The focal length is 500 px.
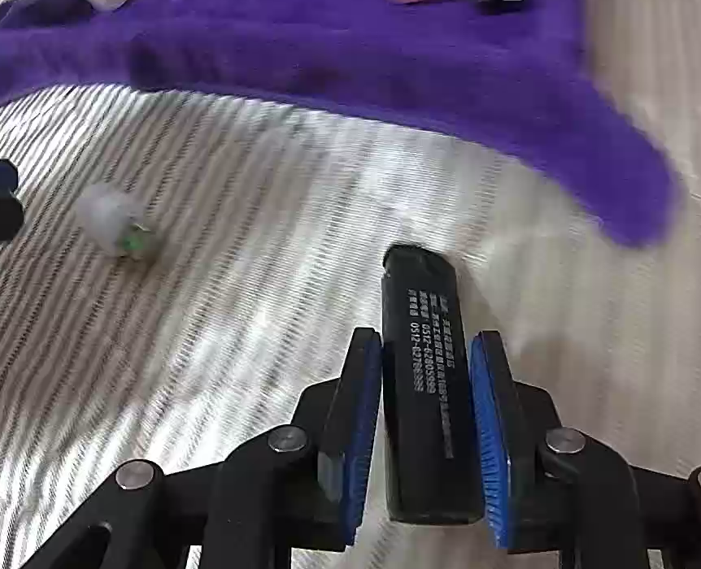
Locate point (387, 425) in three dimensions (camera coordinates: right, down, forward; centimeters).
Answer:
(0.8, 3.3, 11.2)

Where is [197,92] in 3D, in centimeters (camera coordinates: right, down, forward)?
(-7.3, -8.5, 21.0)

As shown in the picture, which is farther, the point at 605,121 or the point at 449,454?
the point at 605,121

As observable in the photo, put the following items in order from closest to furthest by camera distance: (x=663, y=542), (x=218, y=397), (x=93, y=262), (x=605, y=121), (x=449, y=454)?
(x=663, y=542)
(x=449, y=454)
(x=605, y=121)
(x=218, y=397)
(x=93, y=262)

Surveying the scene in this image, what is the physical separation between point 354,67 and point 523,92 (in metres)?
0.059

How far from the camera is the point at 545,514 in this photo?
68 mm

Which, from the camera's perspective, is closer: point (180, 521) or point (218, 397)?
point (180, 521)

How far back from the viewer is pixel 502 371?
3.88 inches

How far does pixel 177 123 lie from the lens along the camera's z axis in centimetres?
20.5

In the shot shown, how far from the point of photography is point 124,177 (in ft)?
0.655

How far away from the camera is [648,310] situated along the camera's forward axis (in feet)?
0.440

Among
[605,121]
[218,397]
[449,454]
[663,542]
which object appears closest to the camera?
[663,542]

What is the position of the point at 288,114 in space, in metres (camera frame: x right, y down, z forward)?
(-0.027, -0.068, 0.194)

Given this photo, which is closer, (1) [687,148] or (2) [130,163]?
(1) [687,148]

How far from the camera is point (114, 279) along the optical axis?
0.587 feet

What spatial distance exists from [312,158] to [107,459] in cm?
13.2

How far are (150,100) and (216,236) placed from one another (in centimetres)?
9.4

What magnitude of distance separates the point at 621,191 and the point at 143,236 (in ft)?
0.537

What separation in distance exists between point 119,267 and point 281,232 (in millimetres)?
69

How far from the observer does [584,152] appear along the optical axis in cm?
13.8

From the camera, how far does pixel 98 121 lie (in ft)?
0.725

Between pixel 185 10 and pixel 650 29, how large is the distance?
0.808ft

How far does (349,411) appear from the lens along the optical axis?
92 millimetres
